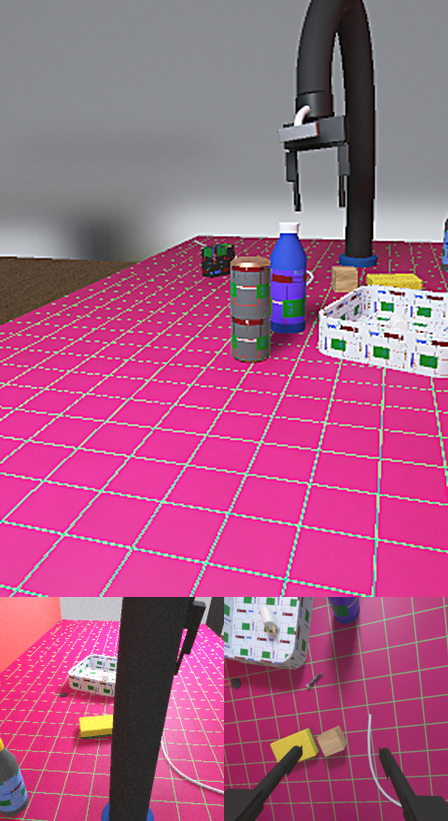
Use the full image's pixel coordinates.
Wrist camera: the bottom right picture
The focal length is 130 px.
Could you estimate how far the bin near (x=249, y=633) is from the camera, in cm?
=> approximately 32.2 cm
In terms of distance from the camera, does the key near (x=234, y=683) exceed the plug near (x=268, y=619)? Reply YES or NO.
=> YES
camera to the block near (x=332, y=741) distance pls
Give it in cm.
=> approximately 25.6 cm
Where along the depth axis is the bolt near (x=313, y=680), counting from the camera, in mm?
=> approximately 291 mm
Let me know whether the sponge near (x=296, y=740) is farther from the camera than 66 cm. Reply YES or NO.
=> NO
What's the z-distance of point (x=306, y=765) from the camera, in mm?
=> approximately 321 mm
